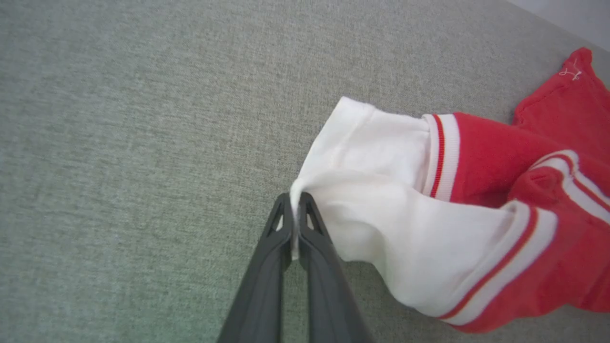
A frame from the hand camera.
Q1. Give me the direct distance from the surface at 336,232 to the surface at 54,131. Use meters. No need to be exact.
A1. Close to 0.14 meters.

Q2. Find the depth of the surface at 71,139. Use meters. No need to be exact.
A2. Roughly 0.11 meters.

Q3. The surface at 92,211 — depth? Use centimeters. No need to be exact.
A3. 10 centimeters.

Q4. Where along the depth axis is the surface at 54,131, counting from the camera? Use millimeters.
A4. The surface at 54,131 sits about 105 millimeters away.

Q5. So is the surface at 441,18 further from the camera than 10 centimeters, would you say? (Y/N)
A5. Y

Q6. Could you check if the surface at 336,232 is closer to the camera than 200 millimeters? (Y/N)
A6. Y

